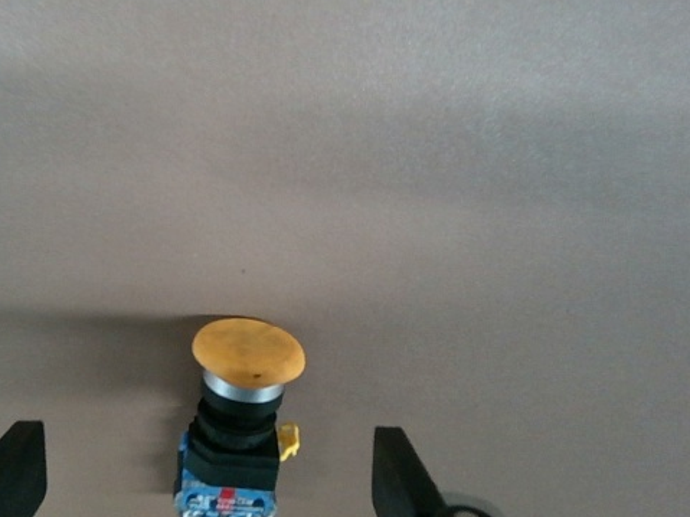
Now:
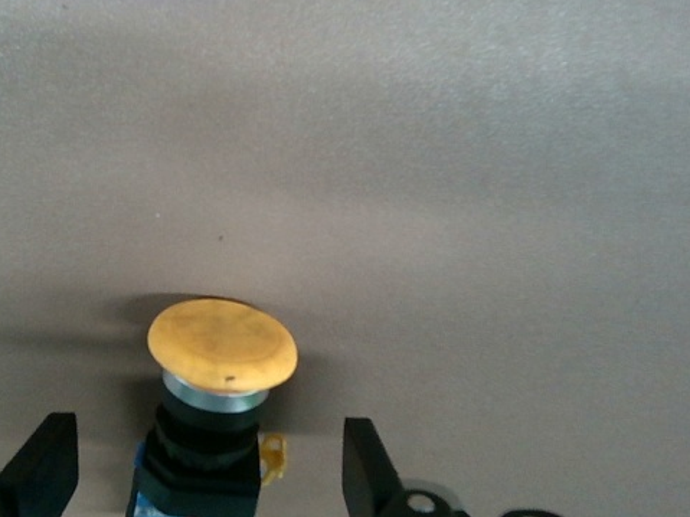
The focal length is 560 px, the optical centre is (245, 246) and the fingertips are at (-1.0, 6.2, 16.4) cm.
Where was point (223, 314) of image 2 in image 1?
[248, 329]
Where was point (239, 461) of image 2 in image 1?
[264, 441]
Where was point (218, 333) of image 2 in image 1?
[245, 343]
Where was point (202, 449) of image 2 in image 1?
[235, 432]
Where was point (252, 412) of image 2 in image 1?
[275, 401]
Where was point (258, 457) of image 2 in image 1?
[277, 438]
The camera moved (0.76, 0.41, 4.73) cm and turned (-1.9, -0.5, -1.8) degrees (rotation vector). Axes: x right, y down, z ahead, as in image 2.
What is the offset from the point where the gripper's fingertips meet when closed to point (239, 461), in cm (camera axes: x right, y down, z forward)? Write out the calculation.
Match in image 1: (264, 441)
Lens distortion: small
With the camera's turn undone = (264, 441) rotated by (1.9, 0.5, 1.8) degrees = (263, 421)
Disparity in y = 421 - 461 = -40 px
Pixels from centre = 421 - 246 = 175 px
Depth = (focal length * move down - pixels from centre * move ahead) / disparity = (560 * 0.41 - 175 * 4.73) / (-40) = (229.6 - 827.75) / (-40) = -598.15 / (-40) = 15.0 cm
Right of the camera = (x - centre x) * depth / focal length = (239 - 245) * 15.0 / 560 = -0.2 cm
Down from the camera = (y - centre y) * depth / focal length = (461 - 246) * 15.0 / 560 = 5.8 cm
From the fingertips = (right, down, depth) - fingertips = (-0.2, 5.8, 15.0) - (-1.0, 6.2, 16.4) = (0.8, -0.4, -1.4) cm
Would closing now pinch that exact spot? yes
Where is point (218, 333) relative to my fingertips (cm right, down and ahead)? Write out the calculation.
Match in image 1: (245, 343)
Lens distortion: small
With the camera's turn undone = (245, 343) rotated by (1.9, 0.5, 1.8) degrees = (247, 324)
Disparity in x = 247 - 218 = 29 px
Pixels from centre = 247 - 245 = 2 px
Depth = (focal length * move right - pixels from centre * move ahead) / disparity = (560 * 0.76 - 2 * 4.73) / 29 = (425.6 - 9.46) / 29 = 416.14 / 29 = 14.3 cm
Right of the camera = (x - centre x) * depth / focal length = (218 - 245) * 14.3 / 560 = -0.7 cm
Down from the camera = (y - centre y) * depth / focal length = (333 - 246) * 14.3 / 560 = 2.2 cm
From the fingertips = (right, down, depth) - fingertips = (-0.7, 2.2, 14.3) - (-1.0, 6.2, 16.4) = (0.3, -4.0, -2.1) cm
Would closing now pinch that exact spot? no
